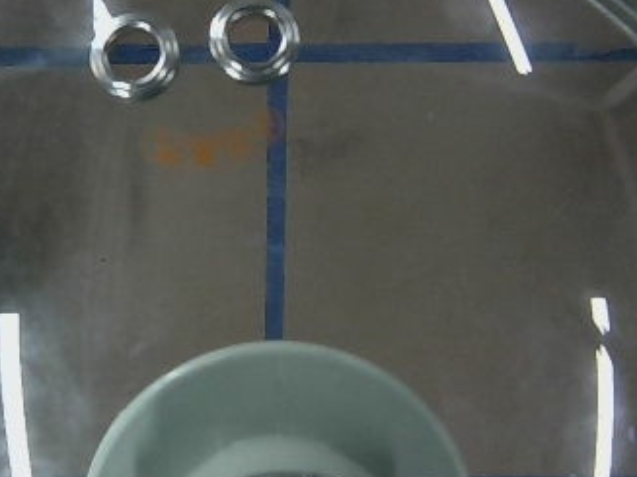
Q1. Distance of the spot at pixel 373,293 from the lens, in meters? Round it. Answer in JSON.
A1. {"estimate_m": 0.50}

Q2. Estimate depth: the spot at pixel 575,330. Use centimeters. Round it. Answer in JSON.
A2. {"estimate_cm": 48}

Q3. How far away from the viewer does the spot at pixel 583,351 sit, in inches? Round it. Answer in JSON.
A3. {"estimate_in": 19}

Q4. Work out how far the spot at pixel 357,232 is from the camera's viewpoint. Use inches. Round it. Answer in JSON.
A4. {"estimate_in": 19}

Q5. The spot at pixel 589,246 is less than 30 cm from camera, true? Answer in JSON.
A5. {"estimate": false}

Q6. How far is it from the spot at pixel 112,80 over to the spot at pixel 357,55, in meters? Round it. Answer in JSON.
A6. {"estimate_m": 0.21}

